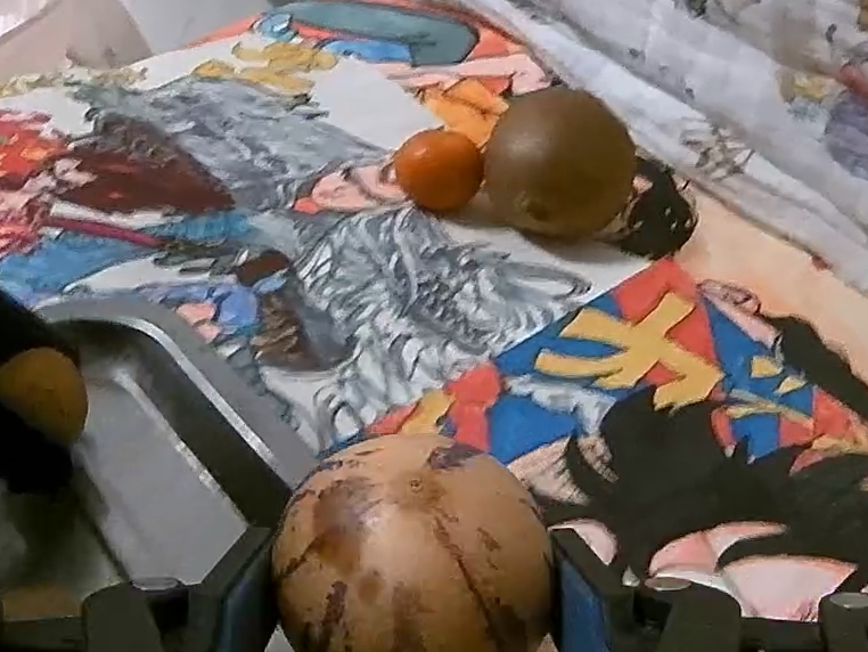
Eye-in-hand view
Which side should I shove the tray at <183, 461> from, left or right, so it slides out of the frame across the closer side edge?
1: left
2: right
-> 2: right
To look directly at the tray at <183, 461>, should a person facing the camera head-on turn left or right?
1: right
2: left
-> 1: right
